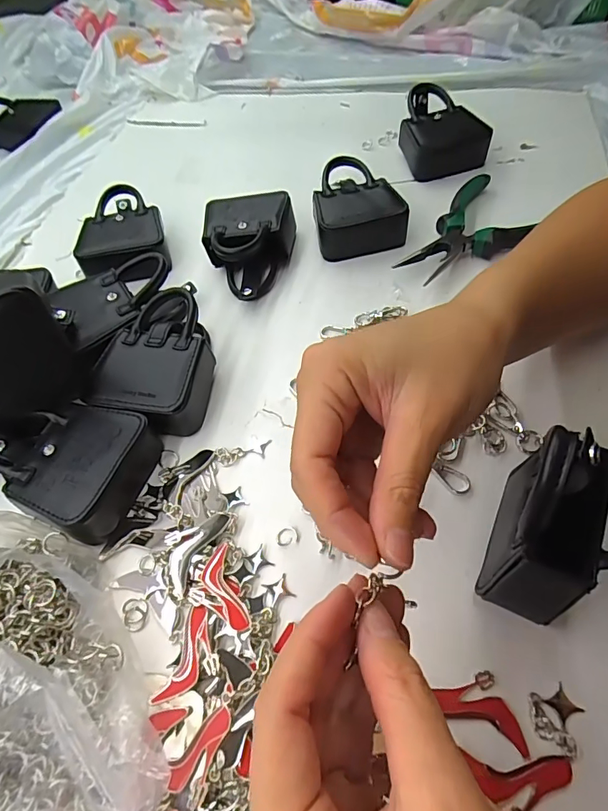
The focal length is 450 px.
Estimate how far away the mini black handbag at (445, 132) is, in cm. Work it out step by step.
Opposite edges: (427, 82), (427, 182)
Real size ≈ 10.3 cm
Size in the image = 182 - 82 = 100 px
Depth = focal length * real size / size in the image = 450 * 10.3 / 100 = 46.4 cm
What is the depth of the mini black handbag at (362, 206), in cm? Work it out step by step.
Opposite edges: (346, 156), (346, 260)
Real size ≈ 9.6 cm
Size in the image = 260 - 156 = 104 px
Depth = focal length * real size / size in the image = 450 * 9.6 / 104 = 41.5 cm
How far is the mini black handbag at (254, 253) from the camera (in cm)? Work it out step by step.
Opposite edges: (249, 194), (249, 301)
Real size ≈ 9.2 cm
Size in the image = 301 - 194 = 107 px
Depth = focal length * real size / size in the image = 450 * 9.2 / 107 = 38.7 cm
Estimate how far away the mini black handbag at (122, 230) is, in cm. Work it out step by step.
Opposite edges: (73, 254), (169, 254)
Real size ≈ 8.9 cm
Size in the image = 169 - 73 = 96 px
Depth = focal length * real size / size in the image = 450 * 8.9 / 96 = 41.7 cm
